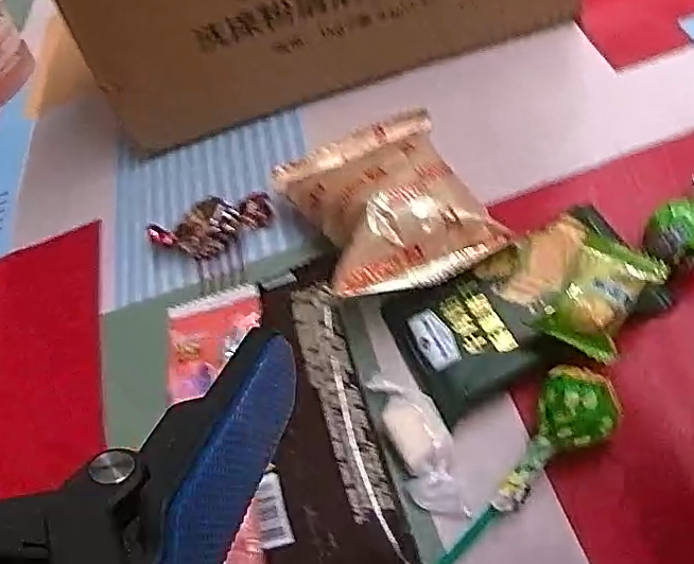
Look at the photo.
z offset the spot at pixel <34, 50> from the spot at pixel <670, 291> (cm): 22
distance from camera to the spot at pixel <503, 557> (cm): 18
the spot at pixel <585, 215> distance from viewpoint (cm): 23
